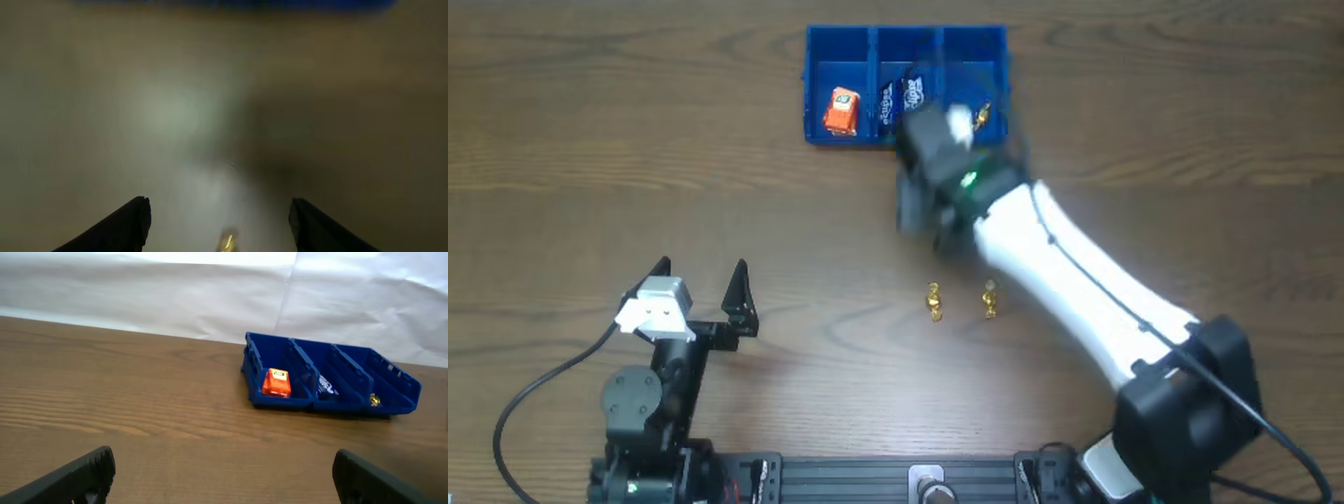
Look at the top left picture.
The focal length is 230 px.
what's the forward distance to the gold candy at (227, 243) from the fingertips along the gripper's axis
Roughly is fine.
7 cm
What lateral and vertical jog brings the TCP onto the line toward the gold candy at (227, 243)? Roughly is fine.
right: 0 cm / down: 13 cm
